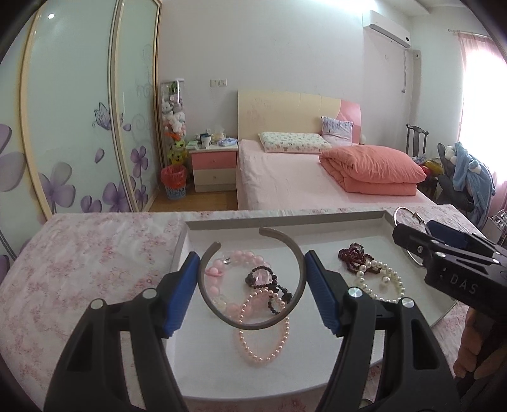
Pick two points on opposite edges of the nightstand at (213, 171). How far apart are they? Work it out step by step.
True size ≈ 46.4 cm
Endpoints: (212, 145), (215, 191)
Size in the image = sqrt((215 - 212)^2 + (191 - 145)^2) = 46 px
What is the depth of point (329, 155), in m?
1.347
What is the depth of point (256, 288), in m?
0.192
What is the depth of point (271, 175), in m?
1.260
